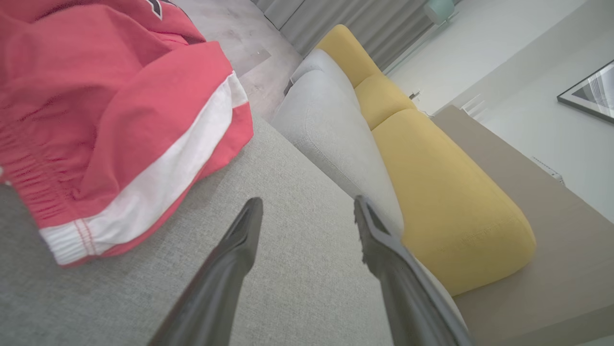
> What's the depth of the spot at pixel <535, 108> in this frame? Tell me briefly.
1.53 metres from the camera.
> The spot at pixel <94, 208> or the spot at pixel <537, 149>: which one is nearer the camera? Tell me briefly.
The spot at pixel <94, 208>, I think.
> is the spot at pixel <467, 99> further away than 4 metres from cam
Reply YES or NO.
NO
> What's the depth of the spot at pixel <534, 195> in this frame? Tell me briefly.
Roughly 0.95 metres.
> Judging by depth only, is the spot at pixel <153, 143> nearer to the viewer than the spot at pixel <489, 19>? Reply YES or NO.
YES
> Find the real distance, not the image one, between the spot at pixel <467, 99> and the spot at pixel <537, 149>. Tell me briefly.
I'd say 0.62 metres.
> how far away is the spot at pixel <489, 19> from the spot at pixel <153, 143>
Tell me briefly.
Somewhere around 3.13 metres.
